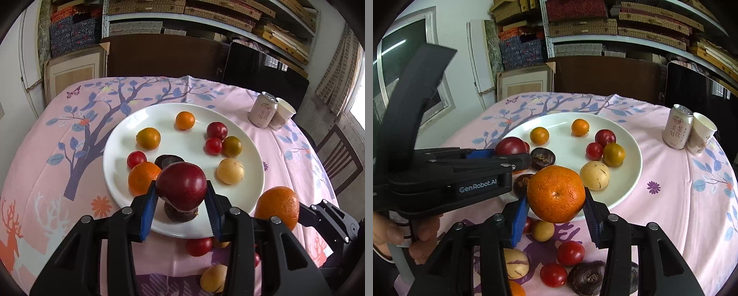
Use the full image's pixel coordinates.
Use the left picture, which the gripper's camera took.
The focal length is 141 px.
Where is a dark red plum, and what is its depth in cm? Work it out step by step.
Location: (182, 186)
Endpoints: (168, 203), (197, 166)
Apparent span = sqrt((197 - 168)**2 + (203 - 166)**2) = 47 px
Actual span ~ 3.5 cm
Depth = focal length * actual span / apparent span = 141 * 3.5 / 47 = 10.5 cm
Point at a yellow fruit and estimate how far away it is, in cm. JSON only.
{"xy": [230, 171], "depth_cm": 19.2}
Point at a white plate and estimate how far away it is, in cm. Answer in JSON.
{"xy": [251, 145], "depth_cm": 24.1}
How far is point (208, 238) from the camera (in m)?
0.138
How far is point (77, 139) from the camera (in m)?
0.226
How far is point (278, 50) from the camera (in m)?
0.770
